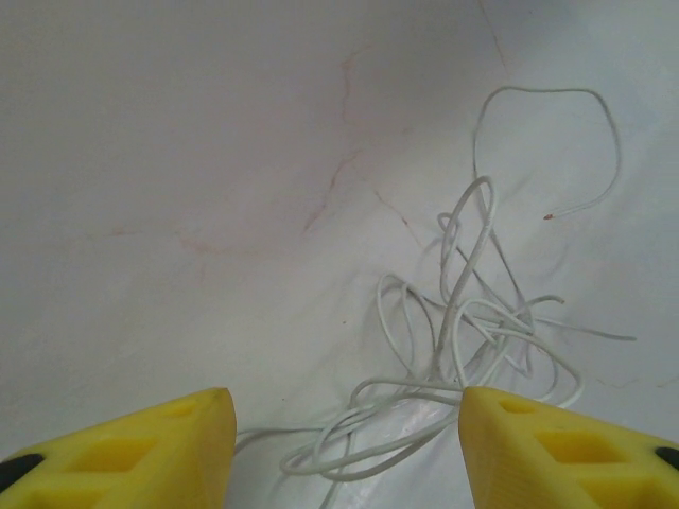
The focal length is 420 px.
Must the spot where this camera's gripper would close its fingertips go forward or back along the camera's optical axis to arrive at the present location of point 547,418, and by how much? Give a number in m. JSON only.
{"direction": "back", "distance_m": 0.019}

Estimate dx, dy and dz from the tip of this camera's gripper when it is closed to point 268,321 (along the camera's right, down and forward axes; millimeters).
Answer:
(-25, -12, 46)

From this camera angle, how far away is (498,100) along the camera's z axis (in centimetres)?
22.1

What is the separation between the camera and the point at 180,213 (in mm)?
138

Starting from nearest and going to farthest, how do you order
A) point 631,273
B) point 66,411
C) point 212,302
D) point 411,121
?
point 66,411
point 212,302
point 411,121
point 631,273

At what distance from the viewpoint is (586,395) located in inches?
7.28

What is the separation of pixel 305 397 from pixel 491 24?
228 mm

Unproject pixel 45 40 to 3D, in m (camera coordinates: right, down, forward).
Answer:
(-0.098, -0.071, 0.137)

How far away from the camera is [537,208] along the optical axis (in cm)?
20.8

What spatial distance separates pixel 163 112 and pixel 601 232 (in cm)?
22.0

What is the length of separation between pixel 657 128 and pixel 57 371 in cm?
35.4

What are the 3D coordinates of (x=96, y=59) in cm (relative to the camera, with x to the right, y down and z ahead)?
(-8.4, -6.7, 14.2)

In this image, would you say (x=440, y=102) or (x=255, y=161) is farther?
(x=440, y=102)

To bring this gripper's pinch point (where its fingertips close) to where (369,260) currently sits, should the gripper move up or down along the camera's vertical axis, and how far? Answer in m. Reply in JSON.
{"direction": "up", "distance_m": 0.032}

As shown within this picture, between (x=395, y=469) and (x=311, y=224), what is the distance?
0.091m

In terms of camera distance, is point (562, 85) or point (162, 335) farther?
point (562, 85)

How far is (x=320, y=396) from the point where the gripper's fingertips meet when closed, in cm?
4.8

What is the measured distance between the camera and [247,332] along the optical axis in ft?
0.446

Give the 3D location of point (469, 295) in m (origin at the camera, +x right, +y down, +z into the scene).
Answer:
(0.055, 0.017, 0.176)

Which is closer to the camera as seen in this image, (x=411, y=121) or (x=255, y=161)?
(x=255, y=161)

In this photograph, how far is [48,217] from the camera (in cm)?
12.3

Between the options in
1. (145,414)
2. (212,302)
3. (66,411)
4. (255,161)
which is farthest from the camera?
(255,161)

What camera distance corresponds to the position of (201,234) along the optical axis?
0.457 ft

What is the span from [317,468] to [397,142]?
0.435ft

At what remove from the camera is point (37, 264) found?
0.118 metres

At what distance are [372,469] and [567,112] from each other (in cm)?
22.3

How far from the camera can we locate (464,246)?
18.2 cm
